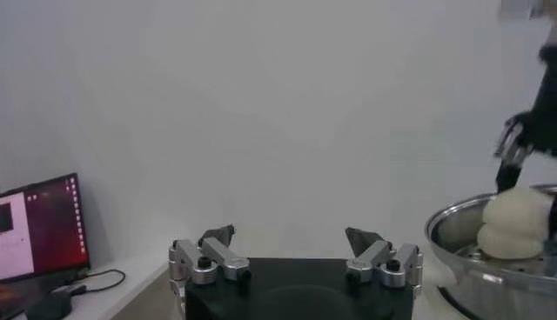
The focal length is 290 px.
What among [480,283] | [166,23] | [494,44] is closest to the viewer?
[480,283]

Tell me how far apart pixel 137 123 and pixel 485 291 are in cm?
76.3

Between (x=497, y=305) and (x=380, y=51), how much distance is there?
1.636 feet

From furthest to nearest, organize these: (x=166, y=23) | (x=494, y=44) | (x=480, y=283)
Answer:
1. (x=166, y=23)
2. (x=494, y=44)
3. (x=480, y=283)

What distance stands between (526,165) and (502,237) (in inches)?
13.37

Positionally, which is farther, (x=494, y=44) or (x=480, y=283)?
(x=494, y=44)

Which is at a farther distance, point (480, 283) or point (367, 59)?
point (367, 59)

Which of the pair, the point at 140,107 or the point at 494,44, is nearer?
the point at 494,44

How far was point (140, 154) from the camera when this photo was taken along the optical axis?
741 mm

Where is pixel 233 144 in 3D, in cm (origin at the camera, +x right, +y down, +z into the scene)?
(-11.1, -4.0, 69.2)

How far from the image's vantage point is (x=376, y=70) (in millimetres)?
613

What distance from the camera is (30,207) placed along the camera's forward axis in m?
0.774

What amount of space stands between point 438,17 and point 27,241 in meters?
1.146

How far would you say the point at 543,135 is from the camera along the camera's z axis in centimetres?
30.1

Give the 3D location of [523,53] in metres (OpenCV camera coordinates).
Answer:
(0.474, -0.210, 0.552)

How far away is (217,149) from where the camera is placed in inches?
27.59

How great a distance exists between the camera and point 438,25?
0.580 m

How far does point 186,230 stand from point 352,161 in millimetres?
450

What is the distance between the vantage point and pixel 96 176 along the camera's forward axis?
77.0 centimetres

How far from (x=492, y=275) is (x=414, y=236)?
37.3 centimetres

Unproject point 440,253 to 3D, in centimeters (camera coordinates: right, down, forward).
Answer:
(19.1, 10.9, 33.7)

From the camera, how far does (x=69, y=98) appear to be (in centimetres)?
76.5

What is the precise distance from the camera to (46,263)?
748mm
